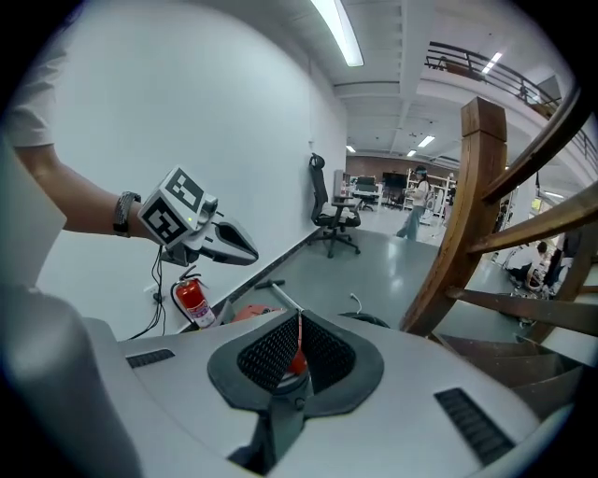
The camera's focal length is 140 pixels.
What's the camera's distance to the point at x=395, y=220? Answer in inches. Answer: about 157.3 in
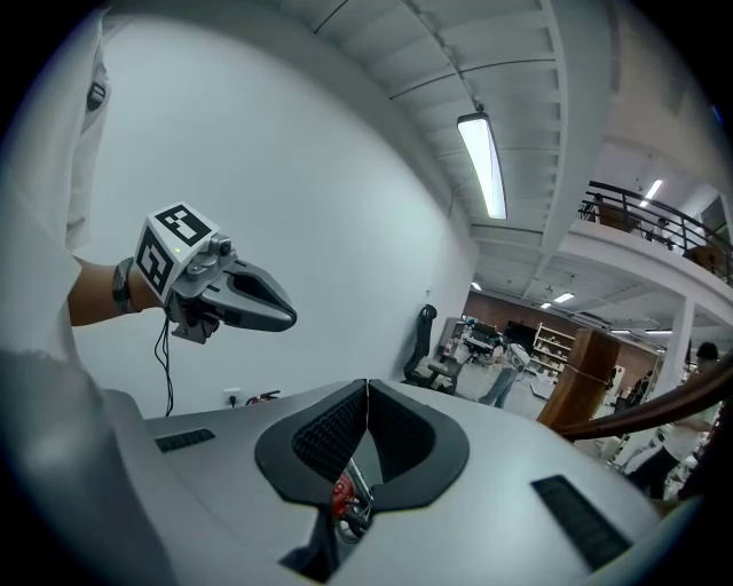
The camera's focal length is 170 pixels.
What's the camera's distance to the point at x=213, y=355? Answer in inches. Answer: about 24.2 in
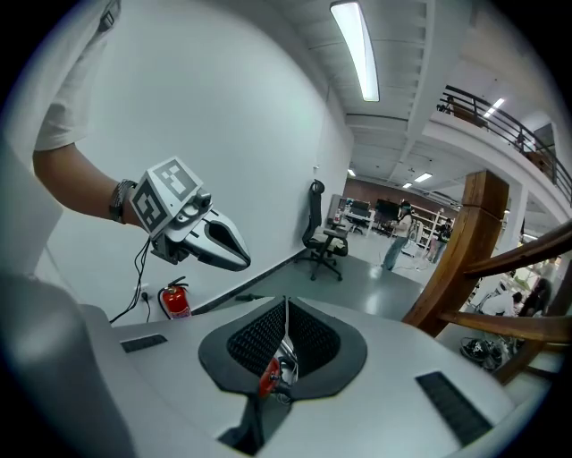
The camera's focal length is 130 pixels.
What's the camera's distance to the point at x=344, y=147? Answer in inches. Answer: about 89.5 in
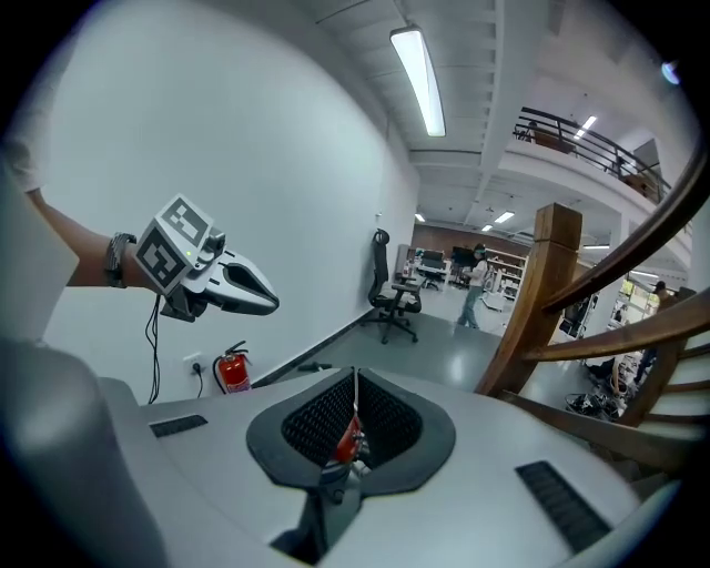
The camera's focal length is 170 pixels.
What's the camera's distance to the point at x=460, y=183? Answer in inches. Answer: about 115.3 in
